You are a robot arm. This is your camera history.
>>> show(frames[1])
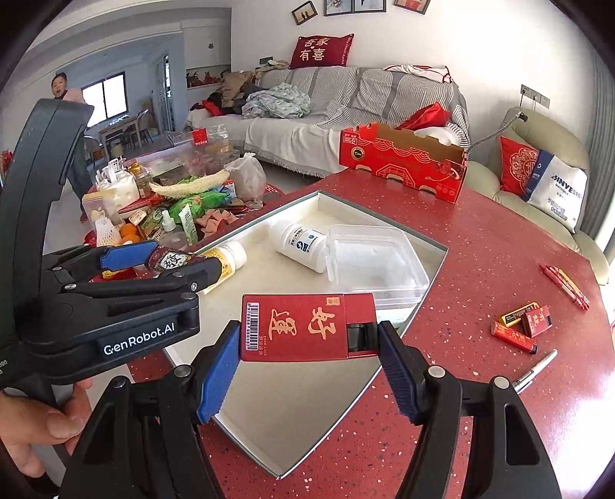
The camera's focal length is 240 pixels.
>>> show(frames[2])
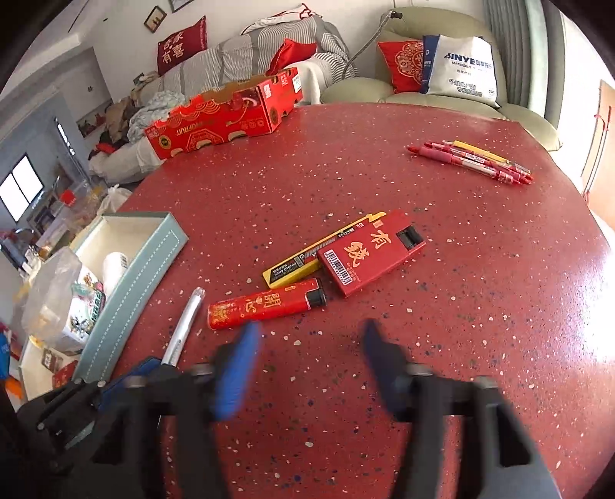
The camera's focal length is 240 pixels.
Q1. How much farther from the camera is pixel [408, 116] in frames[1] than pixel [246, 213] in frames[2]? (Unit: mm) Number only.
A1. 1090

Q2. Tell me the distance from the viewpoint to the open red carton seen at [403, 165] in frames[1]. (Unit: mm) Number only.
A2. 447

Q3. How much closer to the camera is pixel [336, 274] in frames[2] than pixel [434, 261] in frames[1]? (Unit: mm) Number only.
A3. 129

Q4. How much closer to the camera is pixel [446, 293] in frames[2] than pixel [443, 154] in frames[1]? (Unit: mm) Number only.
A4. 410

